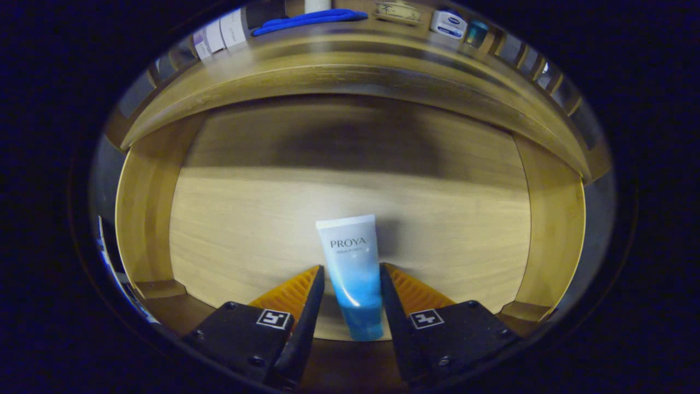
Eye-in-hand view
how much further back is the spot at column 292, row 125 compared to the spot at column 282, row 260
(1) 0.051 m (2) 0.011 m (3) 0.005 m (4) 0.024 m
(4) 0.024 m

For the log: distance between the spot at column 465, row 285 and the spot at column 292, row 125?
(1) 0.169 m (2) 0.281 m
(2) 0.281 m

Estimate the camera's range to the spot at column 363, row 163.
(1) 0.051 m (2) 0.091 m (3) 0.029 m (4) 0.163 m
(4) 0.163 m

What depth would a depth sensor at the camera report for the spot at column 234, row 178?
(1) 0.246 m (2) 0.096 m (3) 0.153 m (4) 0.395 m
(3) 0.153 m

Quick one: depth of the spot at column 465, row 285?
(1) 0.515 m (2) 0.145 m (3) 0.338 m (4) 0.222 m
(2) 0.145 m

